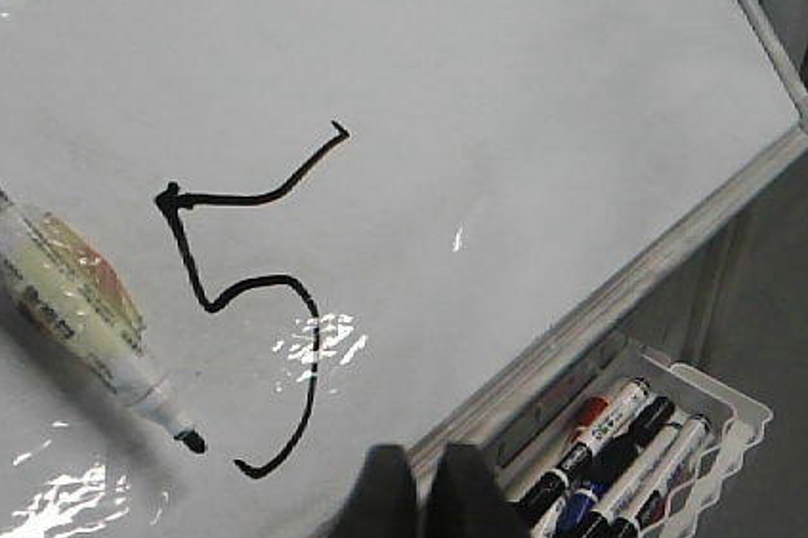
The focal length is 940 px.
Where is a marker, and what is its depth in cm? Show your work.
Location: (63, 287)
Endpoints: (17, 305), (79, 238)
Size in pixels = sqrt((79 - 17)^2 + (305 - 238)^2) = 91 px
Real size ≈ 2.9 cm
Distance = focal length * real size / size in pixels = 940 * 2.9 / 91 = 30.0 cm
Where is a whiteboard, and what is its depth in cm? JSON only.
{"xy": [130, 10], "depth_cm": 33.4}
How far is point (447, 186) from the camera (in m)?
0.412
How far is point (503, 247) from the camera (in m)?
0.422
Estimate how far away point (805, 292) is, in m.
2.013
